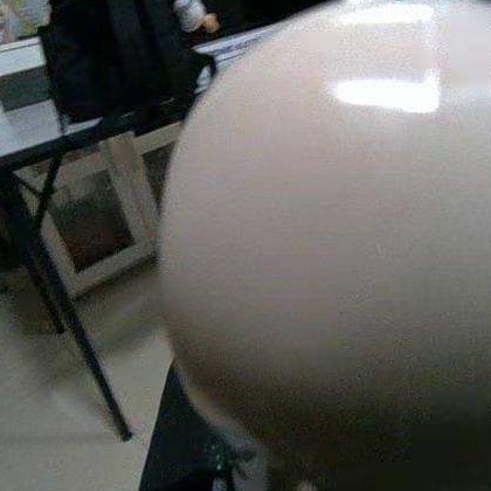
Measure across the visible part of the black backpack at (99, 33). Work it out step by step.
Physical span ≈ 24.6 cm
Edge pixels: (39, 33), (184, 33)
Apparent span = 184 − 39 = 145 px
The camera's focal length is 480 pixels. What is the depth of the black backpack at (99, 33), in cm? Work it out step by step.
Depth = focal length × physical span / apparent span = 480 × 24.6 / 145 = 81.4 cm
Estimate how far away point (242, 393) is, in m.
0.07
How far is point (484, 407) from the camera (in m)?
0.06
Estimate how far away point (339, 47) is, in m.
0.07
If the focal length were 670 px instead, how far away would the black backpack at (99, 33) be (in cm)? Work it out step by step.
Depth = focal length × physical span / apparent span = 670 × 24.6 / 145 = 113.7 cm
